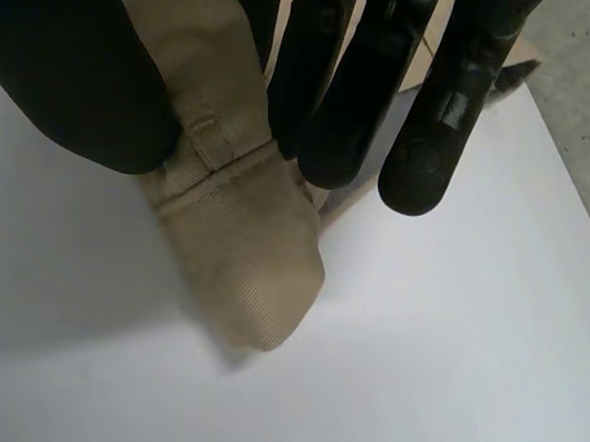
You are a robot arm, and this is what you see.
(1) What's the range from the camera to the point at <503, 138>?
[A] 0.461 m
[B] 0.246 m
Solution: A
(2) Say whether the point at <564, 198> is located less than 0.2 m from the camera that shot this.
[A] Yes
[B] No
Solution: B
